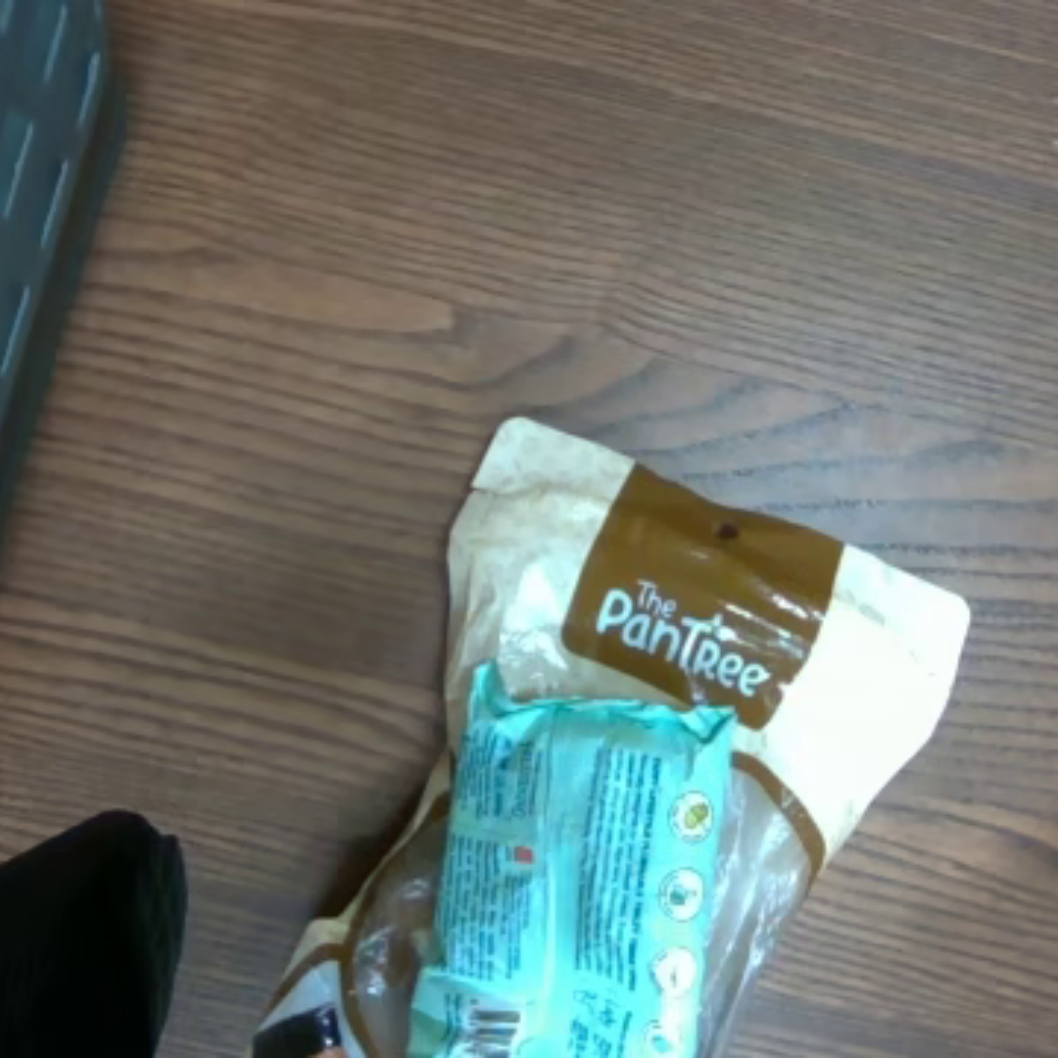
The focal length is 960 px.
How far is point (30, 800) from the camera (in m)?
0.29
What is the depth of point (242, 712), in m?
0.30
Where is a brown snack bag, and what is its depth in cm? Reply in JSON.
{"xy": [642, 592], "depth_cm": 27.1}
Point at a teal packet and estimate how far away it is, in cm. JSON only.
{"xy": [565, 968], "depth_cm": 24.5}
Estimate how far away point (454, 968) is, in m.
0.25
